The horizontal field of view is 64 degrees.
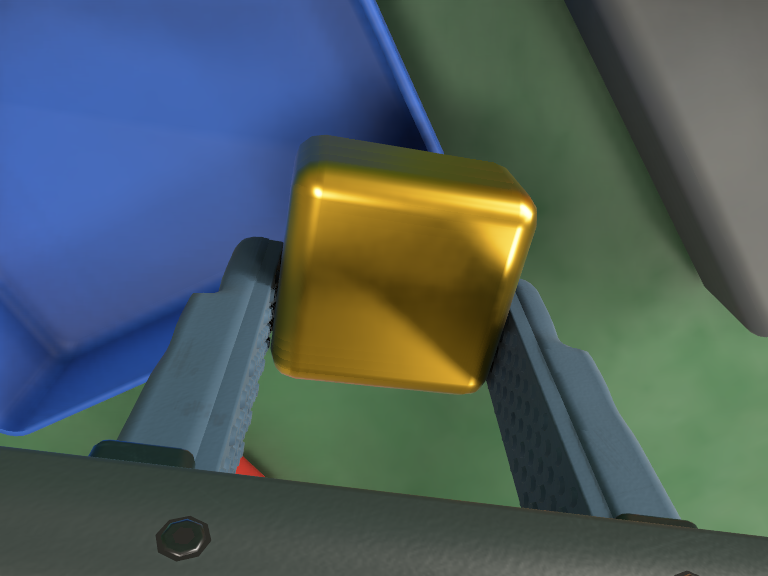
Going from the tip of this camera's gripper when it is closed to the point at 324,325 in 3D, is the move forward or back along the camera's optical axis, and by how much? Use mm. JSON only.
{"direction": "back", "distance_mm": 25}

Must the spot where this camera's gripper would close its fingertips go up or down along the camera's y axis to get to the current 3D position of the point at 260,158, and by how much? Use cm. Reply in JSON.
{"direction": "up", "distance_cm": 4.7}

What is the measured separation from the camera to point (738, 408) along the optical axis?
0.28m

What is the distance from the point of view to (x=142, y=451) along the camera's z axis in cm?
7.6

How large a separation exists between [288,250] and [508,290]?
1.80 inches

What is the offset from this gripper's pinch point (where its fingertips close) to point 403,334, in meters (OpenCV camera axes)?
(0.004, 0.008, -0.023)

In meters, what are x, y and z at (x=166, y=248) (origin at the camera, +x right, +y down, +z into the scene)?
(-0.083, -0.015, 0.235)

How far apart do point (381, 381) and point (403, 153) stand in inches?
1.95

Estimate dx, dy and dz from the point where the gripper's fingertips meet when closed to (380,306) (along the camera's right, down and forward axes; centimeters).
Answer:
(-0.1, 0.2, -2.6)

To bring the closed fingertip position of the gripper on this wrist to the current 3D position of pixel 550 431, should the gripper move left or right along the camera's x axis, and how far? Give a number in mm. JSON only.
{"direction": "right", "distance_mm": 28}

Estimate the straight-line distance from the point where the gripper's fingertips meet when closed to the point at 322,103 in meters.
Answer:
0.09

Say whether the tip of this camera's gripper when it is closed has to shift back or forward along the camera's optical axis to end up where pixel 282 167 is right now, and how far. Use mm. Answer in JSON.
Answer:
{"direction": "forward", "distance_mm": 69}

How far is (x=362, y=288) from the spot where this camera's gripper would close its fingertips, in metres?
0.03

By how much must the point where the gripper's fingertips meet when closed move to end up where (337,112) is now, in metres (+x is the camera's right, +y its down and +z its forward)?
(-0.016, -0.062, 0.060)

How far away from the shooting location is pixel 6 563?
0.05 m

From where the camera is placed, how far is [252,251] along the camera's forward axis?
0.445ft

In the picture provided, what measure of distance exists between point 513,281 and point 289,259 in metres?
0.05

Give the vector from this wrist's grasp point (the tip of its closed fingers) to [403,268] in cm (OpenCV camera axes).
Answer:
(0.4, -0.5, -3.0)

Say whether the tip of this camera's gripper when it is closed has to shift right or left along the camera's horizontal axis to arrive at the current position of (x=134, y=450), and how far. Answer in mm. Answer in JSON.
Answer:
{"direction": "left", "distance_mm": 31}

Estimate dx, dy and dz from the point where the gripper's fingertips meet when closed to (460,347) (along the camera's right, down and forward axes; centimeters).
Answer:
(1.6, 1.1, -2.0)
